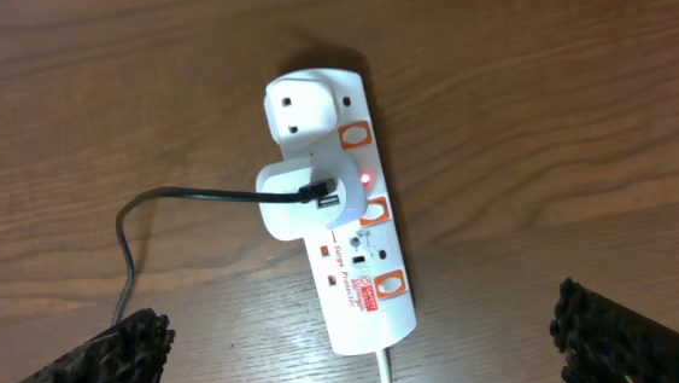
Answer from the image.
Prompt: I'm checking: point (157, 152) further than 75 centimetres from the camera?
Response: Nope

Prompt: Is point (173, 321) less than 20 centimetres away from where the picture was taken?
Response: Nope

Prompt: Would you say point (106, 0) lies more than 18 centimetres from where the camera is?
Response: Yep

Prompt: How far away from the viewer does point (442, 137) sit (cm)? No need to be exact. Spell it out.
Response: Twenty-nine centimetres

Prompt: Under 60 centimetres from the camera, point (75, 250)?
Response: Yep

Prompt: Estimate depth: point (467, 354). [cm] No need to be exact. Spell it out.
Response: Thirty-one centimetres

